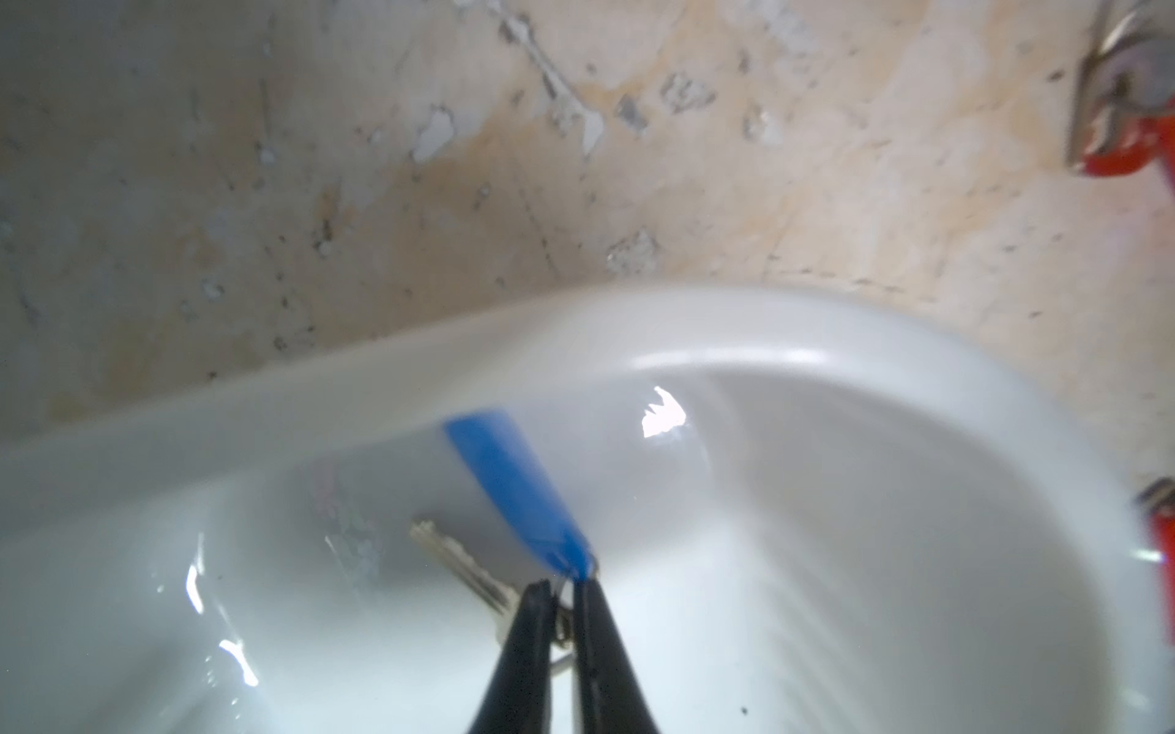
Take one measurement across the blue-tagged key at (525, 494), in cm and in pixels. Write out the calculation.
Real size ≈ 1.4 cm
Edges: (499, 512), (549, 479)
Size in pixels = √((549 − 499)² + (512 − 479)²) = 60 px
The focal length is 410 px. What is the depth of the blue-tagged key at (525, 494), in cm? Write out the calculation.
Depth = focal length × real size ÷ size in pixels = 410 × 1.4 ÷ 60 = 9.6 cm
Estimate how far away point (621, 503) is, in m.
0.098
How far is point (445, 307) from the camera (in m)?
0.086
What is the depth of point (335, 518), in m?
0.094
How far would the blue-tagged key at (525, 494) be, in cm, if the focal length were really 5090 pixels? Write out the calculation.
Depth = focal length × real size ÷ size in pixels = 5090 × 1.4 ÷ 60 = 118.8 cm
